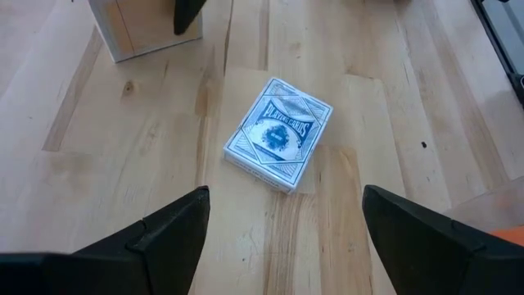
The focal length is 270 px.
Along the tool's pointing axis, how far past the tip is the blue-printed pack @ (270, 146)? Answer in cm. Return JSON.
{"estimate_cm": 10.9}
